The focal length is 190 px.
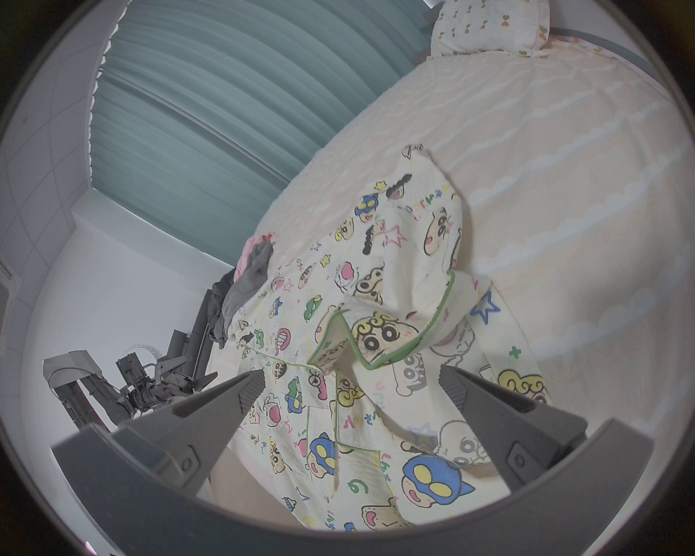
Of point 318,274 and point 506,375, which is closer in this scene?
point 506,375

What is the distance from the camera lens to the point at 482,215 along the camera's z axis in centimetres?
14.9

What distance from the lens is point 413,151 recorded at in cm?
20.5

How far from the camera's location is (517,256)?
0.378 feet

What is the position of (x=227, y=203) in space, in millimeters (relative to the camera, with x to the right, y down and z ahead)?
(-1240, -767, 1654)

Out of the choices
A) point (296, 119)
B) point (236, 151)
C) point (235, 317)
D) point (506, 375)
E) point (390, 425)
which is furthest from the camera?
point (236, 151)

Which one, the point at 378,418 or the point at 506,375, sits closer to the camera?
the point at 506,375

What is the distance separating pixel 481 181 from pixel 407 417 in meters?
0.239

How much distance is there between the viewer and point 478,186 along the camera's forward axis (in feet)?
0.529

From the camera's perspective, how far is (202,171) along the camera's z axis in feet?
4.327

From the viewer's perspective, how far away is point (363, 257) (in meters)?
0.250

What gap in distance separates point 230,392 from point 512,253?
0.656 feet

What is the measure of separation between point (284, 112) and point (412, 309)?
157.1cm

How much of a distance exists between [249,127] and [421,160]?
61.79 inches

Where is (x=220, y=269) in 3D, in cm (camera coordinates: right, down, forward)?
(-176.8, -11.4, 232.2)

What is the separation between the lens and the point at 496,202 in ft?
0.462

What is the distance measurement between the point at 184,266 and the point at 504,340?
9.429 ft

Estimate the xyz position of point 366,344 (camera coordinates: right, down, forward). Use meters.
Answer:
(0.012, 0.040, 0.109)

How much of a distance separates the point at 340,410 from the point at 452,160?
31.9 cm

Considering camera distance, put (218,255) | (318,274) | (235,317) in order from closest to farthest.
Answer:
(318,274), (235,317), (218,255)

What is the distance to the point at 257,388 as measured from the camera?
85 mm

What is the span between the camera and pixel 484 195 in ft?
0.502

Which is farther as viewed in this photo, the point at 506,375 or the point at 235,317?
the point at 235,317
